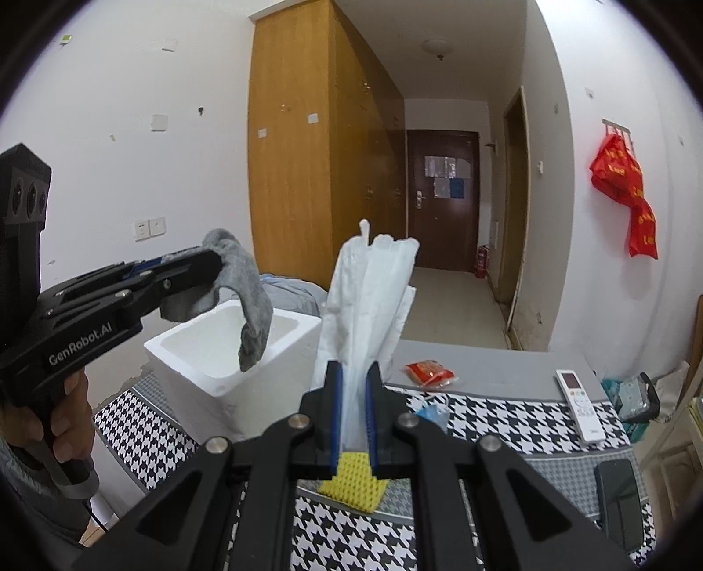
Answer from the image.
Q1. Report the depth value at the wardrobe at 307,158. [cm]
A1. 136.7 centimeters.

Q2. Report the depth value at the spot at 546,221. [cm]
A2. 126.2 centimeters.

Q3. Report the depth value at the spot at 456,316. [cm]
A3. 235.3 centimeters.

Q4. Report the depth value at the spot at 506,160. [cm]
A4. 213.2 centimeters.

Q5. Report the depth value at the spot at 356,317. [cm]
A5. 12.2 centimeters.

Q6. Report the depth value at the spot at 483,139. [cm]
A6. 289.4 centimeters.

